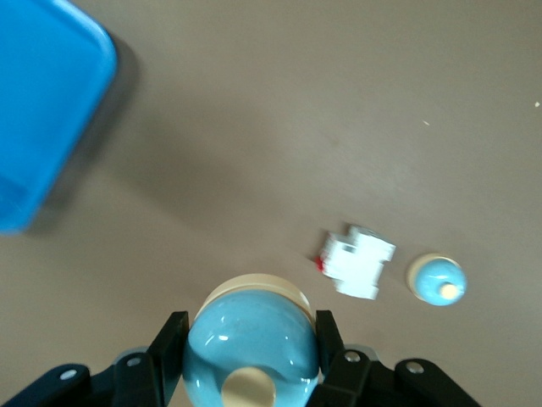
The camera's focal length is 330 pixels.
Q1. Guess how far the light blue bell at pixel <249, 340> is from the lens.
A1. 123 mm

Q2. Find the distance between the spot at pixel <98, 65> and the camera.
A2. 355 mm

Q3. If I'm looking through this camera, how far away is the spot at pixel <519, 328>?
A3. 442 mm

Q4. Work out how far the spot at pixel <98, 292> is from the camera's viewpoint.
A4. 426 mm

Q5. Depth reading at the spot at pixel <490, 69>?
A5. 363 mm

